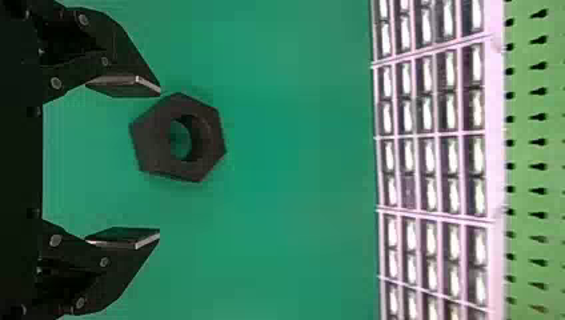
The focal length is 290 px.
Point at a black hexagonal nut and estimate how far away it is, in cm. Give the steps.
Position in the image: (177, 108)
Opposite edges: (135, 148), (221, 130)
Size in the image = √((221 − 135)² + (148 − 130)²) = 88 px
Physical size ≈ 9.0 cm
Depth = focal length × physical size ÷ size in the image = 290 × 9.0 ÷ 88 = 29.7 cm
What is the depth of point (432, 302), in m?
0.60
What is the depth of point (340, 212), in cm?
57.7
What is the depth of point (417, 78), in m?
0.58
